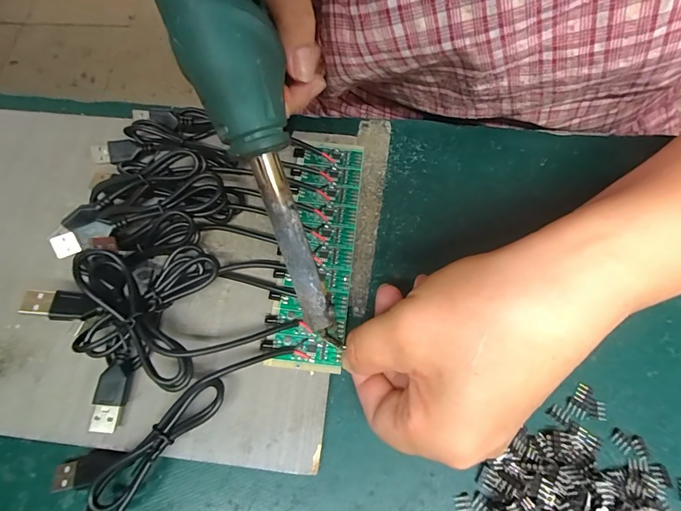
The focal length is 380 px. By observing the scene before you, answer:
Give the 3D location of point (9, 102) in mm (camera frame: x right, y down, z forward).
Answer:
(-242, -112, 278)

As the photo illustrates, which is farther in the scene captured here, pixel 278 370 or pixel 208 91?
pixel 278 370

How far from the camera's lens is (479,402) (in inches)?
5.43

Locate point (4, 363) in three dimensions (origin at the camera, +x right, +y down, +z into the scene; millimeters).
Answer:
(-186, 60, 210)

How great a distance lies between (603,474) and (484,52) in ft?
0.709

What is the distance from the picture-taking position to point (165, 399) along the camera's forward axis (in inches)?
7.97

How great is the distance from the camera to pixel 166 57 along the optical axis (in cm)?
130.3

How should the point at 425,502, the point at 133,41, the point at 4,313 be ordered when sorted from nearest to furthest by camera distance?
the point at 425,502 → the point at 4,313 → the point at 133,41

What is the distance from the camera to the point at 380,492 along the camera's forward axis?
190 mm

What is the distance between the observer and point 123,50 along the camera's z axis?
51.39 inches

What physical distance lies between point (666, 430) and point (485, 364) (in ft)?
0.457

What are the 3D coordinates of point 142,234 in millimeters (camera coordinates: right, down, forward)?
(-114, -12, 219)

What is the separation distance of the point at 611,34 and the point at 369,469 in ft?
0.783

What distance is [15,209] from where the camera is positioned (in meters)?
0.245

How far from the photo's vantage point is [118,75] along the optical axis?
1271 millimetres

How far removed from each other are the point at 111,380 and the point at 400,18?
23.5cm

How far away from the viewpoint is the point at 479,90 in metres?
0.222

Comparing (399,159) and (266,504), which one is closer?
(266,504)

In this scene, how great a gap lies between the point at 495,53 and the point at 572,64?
0.039 m

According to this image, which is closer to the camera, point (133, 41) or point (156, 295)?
point (156, 295)

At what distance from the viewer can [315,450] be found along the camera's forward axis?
0.191m

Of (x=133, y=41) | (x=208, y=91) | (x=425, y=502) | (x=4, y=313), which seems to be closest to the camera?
(x=208, y=91)

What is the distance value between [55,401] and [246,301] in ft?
0.365
